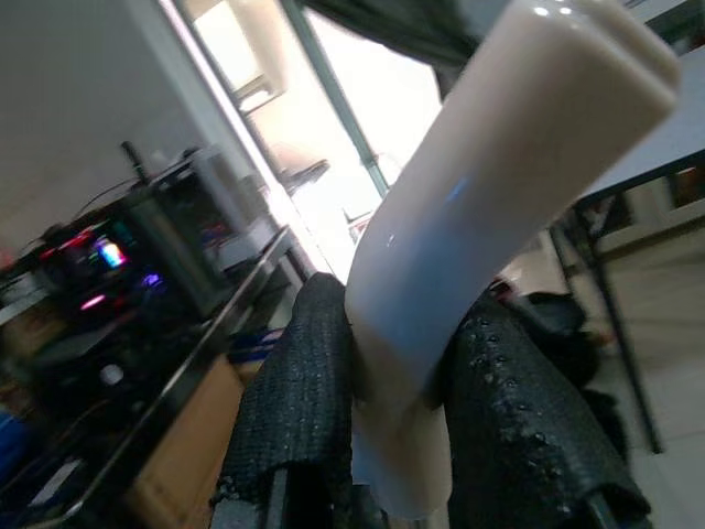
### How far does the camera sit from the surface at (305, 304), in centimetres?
About 8.1 cm.

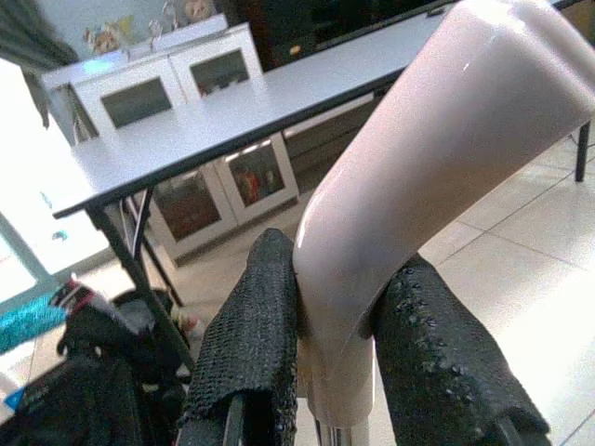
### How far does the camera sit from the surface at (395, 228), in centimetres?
About 6.6 cm.

